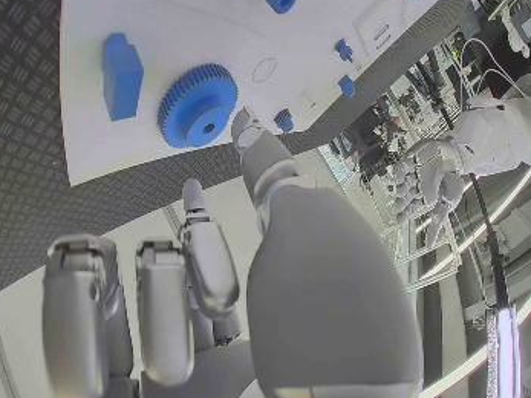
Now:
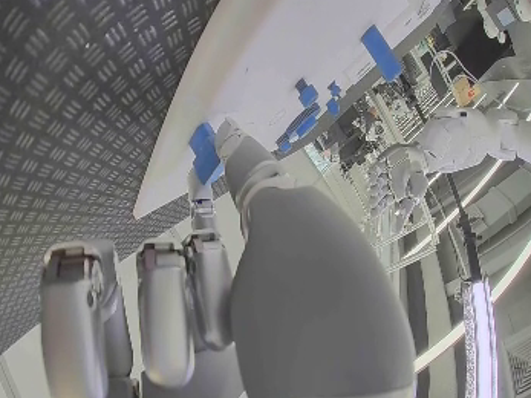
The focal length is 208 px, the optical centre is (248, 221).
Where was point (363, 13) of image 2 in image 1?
out of view
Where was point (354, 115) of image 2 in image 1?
[374, 121]
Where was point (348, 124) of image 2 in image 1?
[368, 132]
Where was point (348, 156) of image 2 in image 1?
[368, 166]
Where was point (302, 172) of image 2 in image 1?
[321, 176]
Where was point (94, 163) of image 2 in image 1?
out of view
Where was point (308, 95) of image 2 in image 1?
out of view
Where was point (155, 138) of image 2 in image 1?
[56, 62]
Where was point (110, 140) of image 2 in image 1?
out of view
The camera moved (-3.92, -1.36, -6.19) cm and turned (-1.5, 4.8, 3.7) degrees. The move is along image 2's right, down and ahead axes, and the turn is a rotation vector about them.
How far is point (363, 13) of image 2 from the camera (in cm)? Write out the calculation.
Match in image 1: out of view, so can't triangulate
Depth by eye ≈ 9.3 cm
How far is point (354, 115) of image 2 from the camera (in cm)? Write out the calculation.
Match in image 1: (374, 121)
Lens distortion: too large to triangulate
Depth by eye ≈ 164.9 cm
